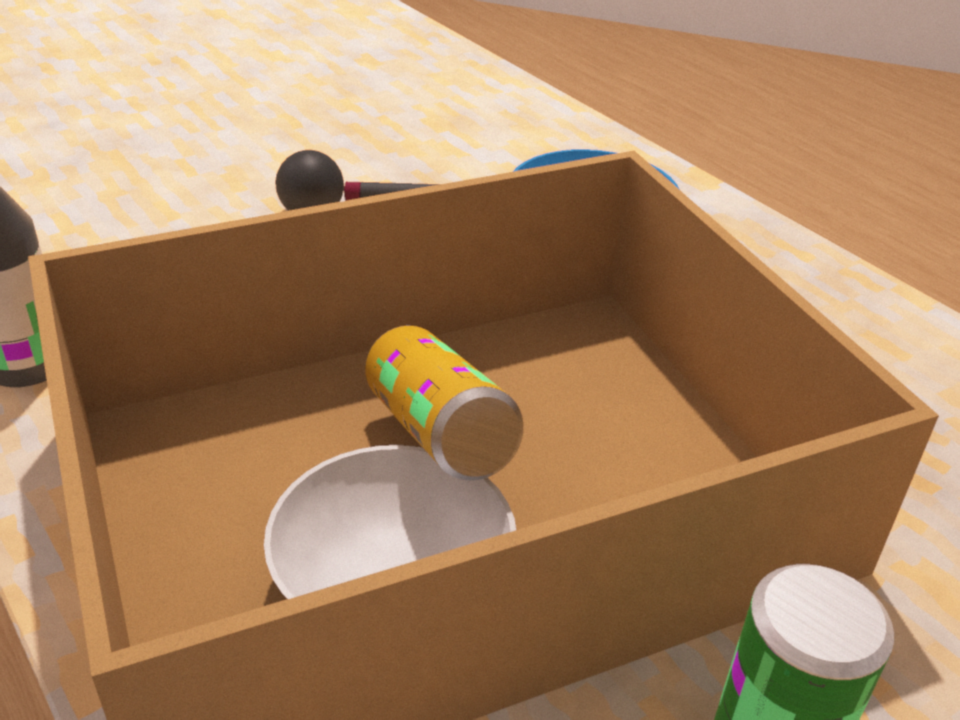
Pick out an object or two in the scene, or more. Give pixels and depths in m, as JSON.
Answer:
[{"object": "can", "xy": [445, 403], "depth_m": 0.531}]

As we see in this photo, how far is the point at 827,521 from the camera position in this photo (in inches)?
20.46

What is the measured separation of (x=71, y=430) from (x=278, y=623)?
0.499 ft

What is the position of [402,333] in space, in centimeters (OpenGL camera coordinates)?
(-4.8, 1.6, -63.1)

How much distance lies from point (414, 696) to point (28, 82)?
856mm

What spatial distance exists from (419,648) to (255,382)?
0.294m

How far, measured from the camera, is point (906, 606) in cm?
55.9

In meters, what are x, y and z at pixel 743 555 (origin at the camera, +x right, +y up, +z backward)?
(0.131, -0.097, -0.506)

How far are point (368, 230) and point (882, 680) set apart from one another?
0.396m

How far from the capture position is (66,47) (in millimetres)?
1128

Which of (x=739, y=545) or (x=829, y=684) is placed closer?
(x=829, y=684)

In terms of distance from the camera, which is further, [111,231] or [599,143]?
[599,143]

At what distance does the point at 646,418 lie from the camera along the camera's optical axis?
2.196 ft

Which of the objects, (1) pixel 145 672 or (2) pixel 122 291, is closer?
(1) pixel 145 672

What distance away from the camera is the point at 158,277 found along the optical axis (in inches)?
24.27

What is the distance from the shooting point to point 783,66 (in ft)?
11.315

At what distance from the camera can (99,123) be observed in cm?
98.5

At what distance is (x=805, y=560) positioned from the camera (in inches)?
21.05
